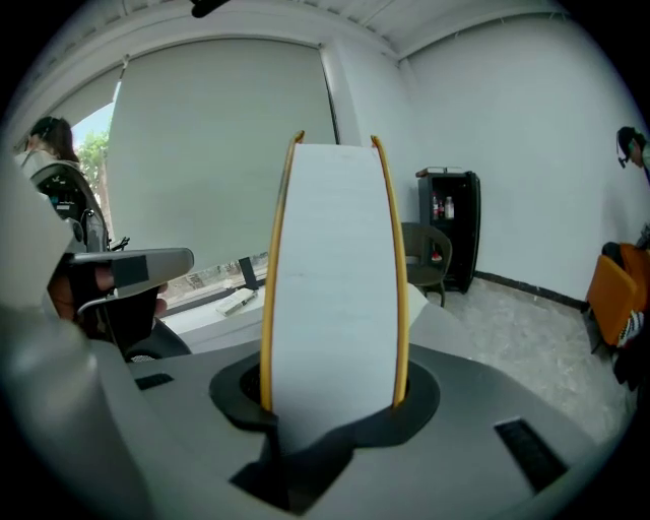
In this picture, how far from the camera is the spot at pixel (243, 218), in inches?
36.5 inches from the camera.
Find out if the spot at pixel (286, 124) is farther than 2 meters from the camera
no
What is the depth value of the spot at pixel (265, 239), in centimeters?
The depth is 103.8 centimeters.
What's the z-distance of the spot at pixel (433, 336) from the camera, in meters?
Maybe 0.487 meters.
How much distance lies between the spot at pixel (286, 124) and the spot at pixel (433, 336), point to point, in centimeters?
Looks like 153.2 centimeters.
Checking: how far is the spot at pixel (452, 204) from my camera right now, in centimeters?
Approximately 104.9 centimeters.
